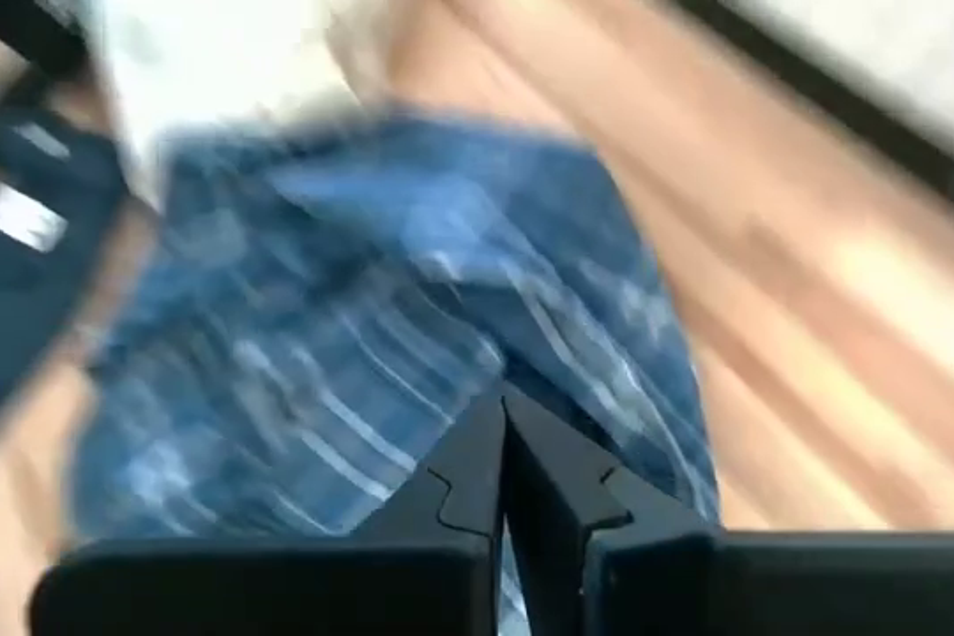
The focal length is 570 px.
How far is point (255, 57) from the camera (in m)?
0.399
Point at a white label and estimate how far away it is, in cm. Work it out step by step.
Pixel: (15, 214)
Endpoints: (14, 237), (33, 199)
Size in the image = √((33 - 14)² + (237 - 199)²) = 42 px
Real size ≈ 3.8 cm
Depth = focal length · real size / size in the image = 570 · 3.8 / 42 = 51.6 cm
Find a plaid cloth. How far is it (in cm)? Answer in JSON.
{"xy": [403, 255], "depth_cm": 27.4}
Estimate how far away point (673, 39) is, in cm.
37.3
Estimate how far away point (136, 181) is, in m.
0.468
